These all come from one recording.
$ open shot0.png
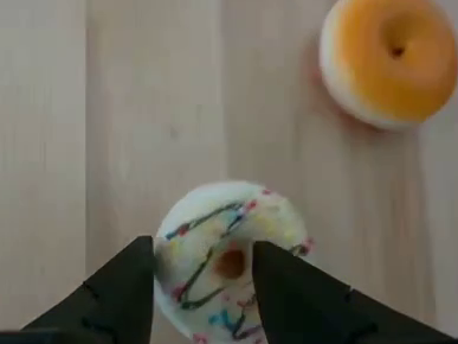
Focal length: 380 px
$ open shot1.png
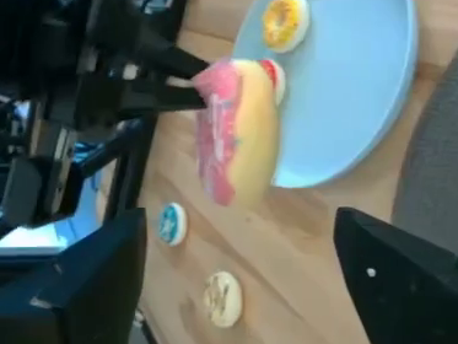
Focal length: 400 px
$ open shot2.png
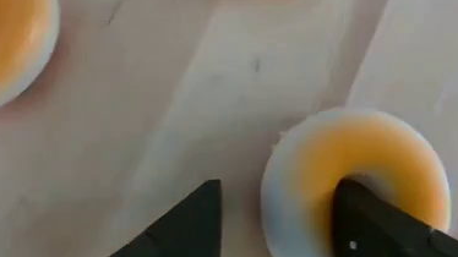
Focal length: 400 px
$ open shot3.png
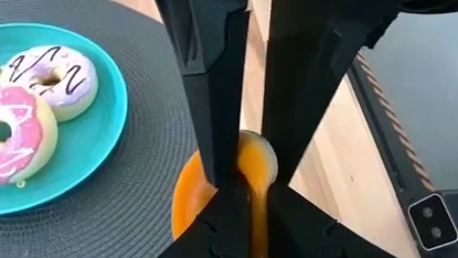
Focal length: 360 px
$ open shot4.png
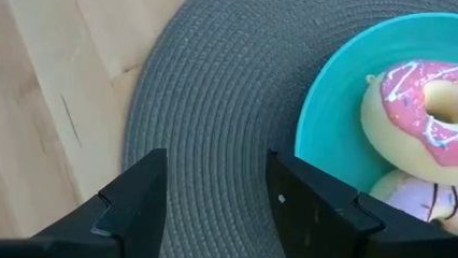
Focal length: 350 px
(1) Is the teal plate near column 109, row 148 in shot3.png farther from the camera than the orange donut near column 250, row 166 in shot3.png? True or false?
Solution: true
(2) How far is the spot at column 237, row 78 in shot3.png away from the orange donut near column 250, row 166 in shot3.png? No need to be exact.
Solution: 28 mm
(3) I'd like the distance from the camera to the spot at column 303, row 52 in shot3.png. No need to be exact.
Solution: 129 mm
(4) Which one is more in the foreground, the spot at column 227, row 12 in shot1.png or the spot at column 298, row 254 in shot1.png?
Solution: the spot at column 298, row 254 in shot1.png
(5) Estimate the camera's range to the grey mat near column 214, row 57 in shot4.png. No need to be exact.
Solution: 243 mm
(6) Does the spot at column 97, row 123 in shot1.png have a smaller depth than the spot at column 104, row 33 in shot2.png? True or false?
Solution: false
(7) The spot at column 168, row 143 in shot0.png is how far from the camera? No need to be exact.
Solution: 166 mm
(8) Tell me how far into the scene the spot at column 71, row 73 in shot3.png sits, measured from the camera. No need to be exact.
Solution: 347 mm
